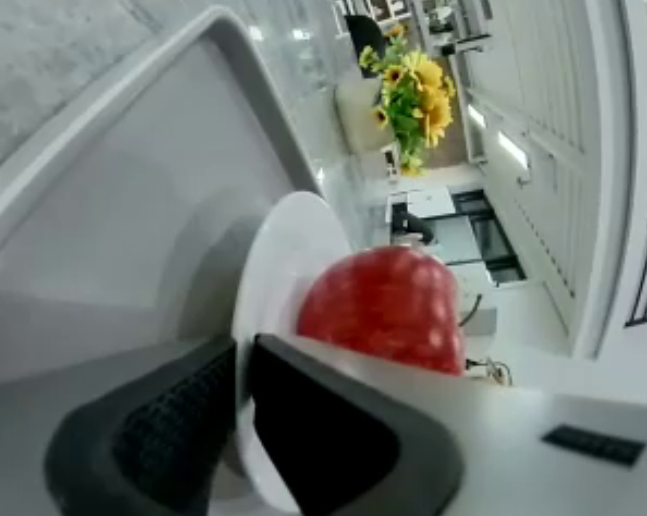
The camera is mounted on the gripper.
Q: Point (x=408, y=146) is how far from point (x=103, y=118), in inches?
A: About 18.4in apart.
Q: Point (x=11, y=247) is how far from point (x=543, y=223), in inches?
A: About 207.6in apart.
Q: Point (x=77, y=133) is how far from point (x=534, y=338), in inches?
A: About 177.6in apart.
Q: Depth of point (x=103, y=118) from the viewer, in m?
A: That's 0.065m.
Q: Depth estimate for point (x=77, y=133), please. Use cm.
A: I'd say 5.7cm.
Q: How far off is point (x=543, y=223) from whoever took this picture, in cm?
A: Depth: 432.3cm.
